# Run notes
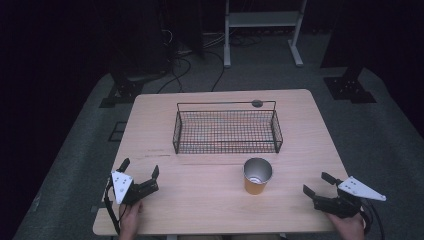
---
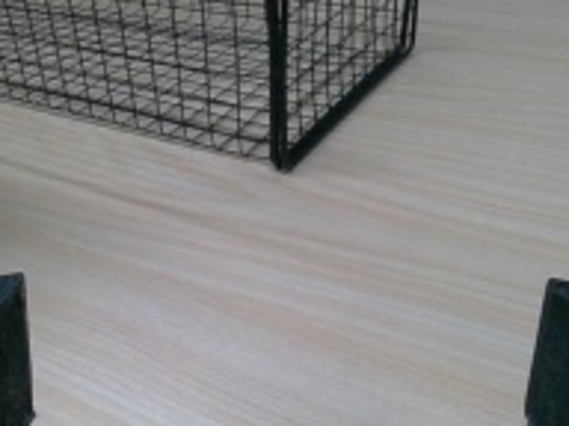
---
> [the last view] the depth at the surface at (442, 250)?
21.3cm
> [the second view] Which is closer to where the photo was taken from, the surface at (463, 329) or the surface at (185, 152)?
The surface at (463, 329)
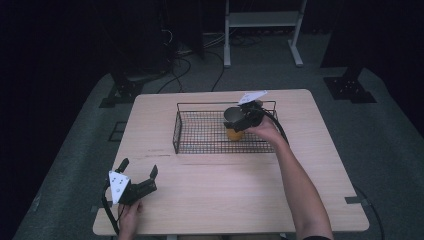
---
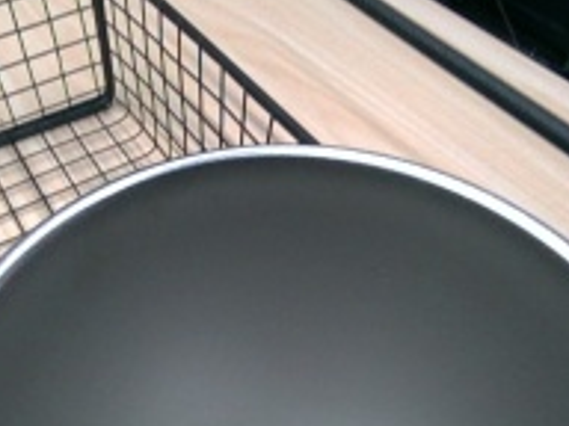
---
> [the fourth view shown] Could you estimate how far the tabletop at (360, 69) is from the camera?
31.9cm
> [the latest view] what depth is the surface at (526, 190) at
26.6cm
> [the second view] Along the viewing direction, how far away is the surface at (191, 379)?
16.5cm
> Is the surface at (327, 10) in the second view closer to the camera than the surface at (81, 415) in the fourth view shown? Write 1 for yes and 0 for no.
0
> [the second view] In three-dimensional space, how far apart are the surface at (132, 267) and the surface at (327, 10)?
27.2cm
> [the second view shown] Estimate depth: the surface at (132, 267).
20.4cm
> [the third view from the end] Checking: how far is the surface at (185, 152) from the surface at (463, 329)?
13.9cm
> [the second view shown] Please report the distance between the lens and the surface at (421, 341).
17.8cm
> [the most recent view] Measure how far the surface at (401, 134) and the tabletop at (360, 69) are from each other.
5.0cm
